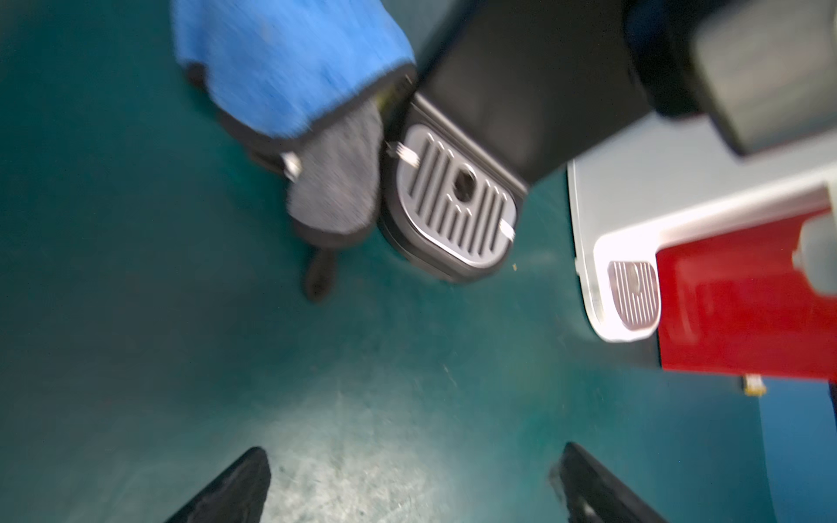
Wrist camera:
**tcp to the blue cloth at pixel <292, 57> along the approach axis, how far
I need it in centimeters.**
7.0 centimeters

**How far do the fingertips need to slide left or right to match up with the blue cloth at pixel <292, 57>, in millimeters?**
left 46 millimeters

